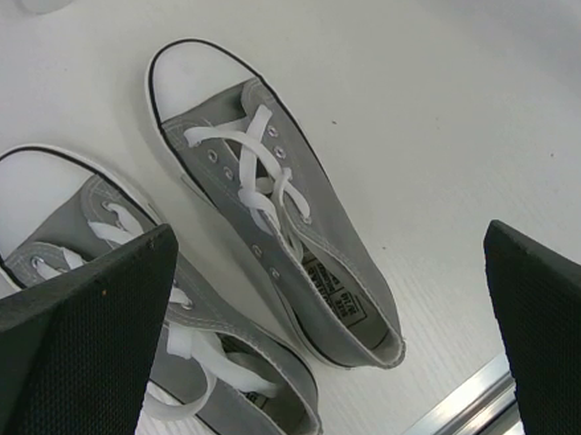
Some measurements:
Prompt: How far does the camera sit from the shoe at column 237, row 143 (centimetres)? Number only.
Response: 30.8

Prompt: Could a parallel gripper set to 10 cm close around the shoe at column 237, row 143?
Response: yes

Prompt: Sanity check: how long is the shoe at column 237, row 143 really (centimetres)? Number only.
Response: 24.2

